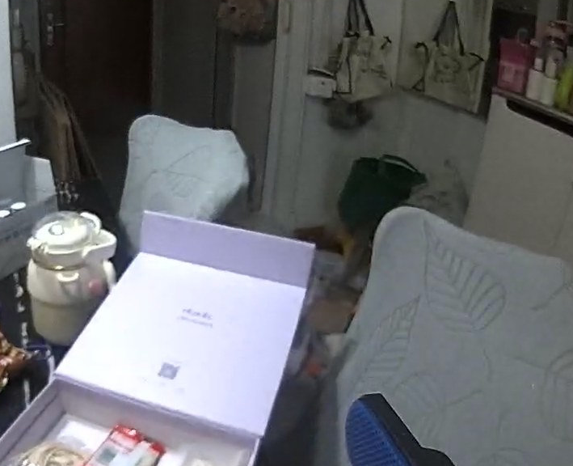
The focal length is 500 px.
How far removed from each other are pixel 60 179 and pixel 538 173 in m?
1.40

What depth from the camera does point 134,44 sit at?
3640 millimetres

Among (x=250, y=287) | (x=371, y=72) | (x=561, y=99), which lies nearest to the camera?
(x=250, y=287)

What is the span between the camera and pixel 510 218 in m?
1.58

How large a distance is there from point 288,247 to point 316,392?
0.750 feet

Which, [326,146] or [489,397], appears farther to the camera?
[326,146]

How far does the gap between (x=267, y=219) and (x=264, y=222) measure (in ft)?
0.09

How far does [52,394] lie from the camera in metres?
0.45

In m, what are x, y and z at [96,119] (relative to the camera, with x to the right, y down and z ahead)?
(-1.498, -0.937, 3.735)

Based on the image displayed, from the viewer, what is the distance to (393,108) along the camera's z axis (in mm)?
2325

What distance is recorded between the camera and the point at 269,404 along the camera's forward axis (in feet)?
1.53

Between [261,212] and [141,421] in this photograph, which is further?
[261,212]

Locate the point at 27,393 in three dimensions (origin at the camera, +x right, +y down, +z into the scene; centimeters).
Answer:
(-29.0, 18.7, 49.4)

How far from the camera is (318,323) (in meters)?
1.68

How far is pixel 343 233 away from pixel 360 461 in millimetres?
2323

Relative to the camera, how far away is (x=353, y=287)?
1926 millimetres

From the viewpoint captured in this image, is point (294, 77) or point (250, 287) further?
point (294, 77)

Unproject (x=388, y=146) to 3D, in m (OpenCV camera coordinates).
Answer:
(0.509, -0.420, 2.389)

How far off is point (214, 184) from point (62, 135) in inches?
23.44

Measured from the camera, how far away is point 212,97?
3228 mm

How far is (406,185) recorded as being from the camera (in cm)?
213.1

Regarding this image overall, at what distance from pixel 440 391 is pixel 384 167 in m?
1.73

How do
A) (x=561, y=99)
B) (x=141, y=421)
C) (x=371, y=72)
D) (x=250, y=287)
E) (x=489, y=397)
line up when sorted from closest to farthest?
1. (x=141, y=421)
2. (x=489, y=397)
3. (x=250, y=287)
4. (x=561, y=99)
5. (x=371, y=72)
